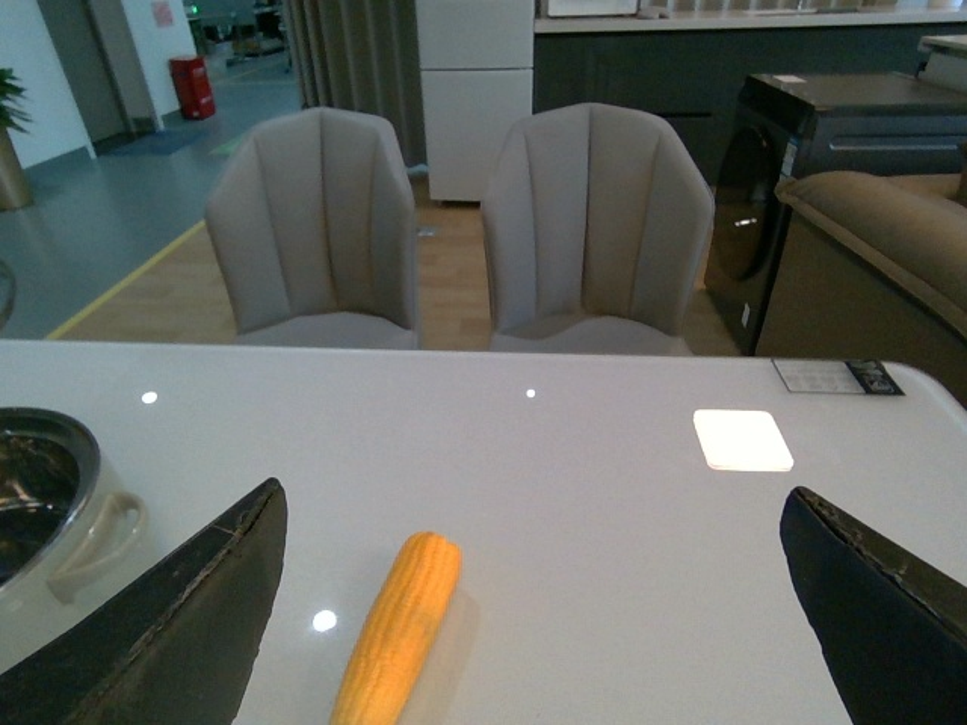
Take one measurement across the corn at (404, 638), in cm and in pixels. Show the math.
Actual size ~ 4.8 cm
Edge pixels: (366, 621), (429, 649)
Apparent size = sqrt((429 - 366)**2 + (649 - 621)**2) = 69 px
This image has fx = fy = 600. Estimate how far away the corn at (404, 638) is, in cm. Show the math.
Distance = focal length * actual size / apparent size = 600 * 4.8 / 69 = 41.7 cm
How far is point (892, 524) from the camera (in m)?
0.56
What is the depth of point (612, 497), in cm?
58.7
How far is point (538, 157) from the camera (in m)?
1.17
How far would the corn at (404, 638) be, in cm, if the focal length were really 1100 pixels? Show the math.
Distance = focal length * actual size / apparent size = 1100 * 4.8 / 69 = 76.5 cm
